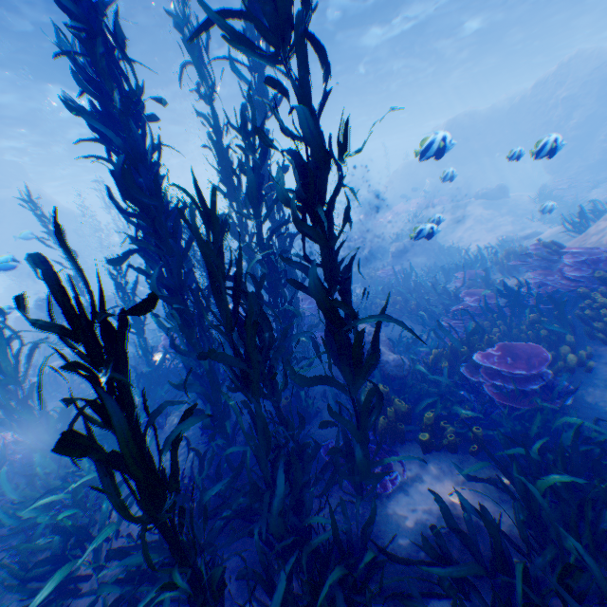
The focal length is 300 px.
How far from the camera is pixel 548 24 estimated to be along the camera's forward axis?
21.2m

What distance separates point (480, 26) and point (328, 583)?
28.5 meters

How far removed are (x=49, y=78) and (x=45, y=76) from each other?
27 cm

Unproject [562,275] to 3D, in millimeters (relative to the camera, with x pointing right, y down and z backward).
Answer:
(5856, -632, -6852)

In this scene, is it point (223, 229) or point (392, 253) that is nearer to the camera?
point (223, 229)

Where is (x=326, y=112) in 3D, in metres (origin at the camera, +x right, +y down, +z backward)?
(2.43, -19.97, -31.72)

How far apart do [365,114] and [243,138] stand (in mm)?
38416

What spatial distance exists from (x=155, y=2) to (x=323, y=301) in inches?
632

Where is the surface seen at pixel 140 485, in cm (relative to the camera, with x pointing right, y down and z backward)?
(-113, 126, -211)

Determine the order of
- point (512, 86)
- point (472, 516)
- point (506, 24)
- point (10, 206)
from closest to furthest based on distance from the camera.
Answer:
point (472, 516)
point (506, 24)
point (10, 206)
point (512, 86)

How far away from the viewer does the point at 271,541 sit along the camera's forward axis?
3.64m

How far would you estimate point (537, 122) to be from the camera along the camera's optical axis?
2200 centimetres

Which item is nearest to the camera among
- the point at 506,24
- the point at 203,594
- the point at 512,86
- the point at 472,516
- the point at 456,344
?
the point at 203,594

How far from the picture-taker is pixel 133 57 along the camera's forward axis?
15.3 meters

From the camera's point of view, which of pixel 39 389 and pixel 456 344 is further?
pixel 456 344

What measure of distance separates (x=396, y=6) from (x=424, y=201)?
13.0 metres

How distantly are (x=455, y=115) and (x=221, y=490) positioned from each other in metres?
30.4

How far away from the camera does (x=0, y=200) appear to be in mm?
24812

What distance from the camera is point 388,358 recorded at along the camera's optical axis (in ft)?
21.5

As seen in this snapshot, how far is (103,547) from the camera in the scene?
4.00 meters

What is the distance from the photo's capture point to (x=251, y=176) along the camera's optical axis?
4105 millimetres

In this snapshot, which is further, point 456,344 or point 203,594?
point 456,344

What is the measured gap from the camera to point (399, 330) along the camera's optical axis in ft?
28.2
